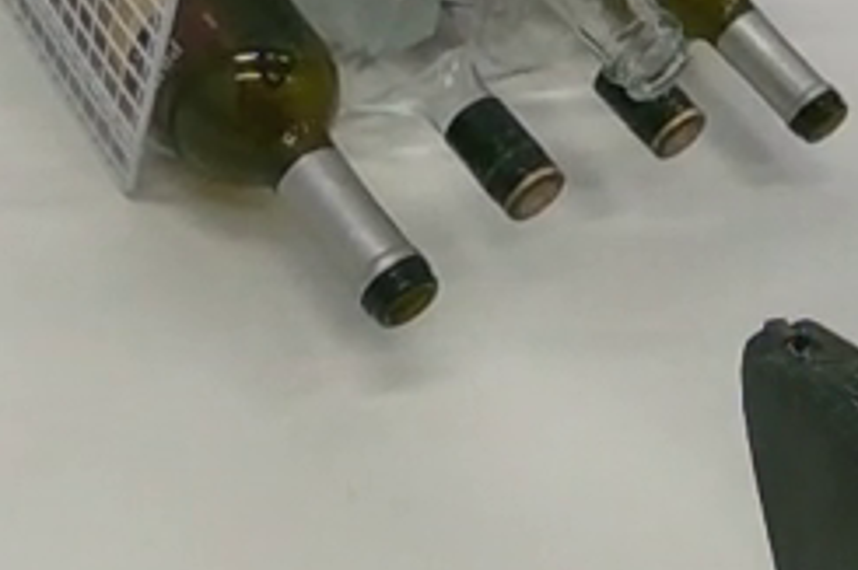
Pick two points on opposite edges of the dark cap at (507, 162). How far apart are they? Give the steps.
Actual size ≈ 5.2 cm
Opposite edges: (462, 110), (545, 205)
Size in pixels = √((545 - 462)² + (205 - 110)²) = 126 px
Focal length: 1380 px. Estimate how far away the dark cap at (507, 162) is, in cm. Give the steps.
Depth = focal length × actual size / size in pixels = 1380 × 5.2 / 126 = 57.0 cm
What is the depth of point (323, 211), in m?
0.51
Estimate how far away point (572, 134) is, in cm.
66.3
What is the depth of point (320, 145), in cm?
52.7
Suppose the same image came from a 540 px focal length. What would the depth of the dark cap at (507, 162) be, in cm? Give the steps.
Depth = focal length × actual size / size in pixels = 540 × 5.2 / 126 = 22.3 cm
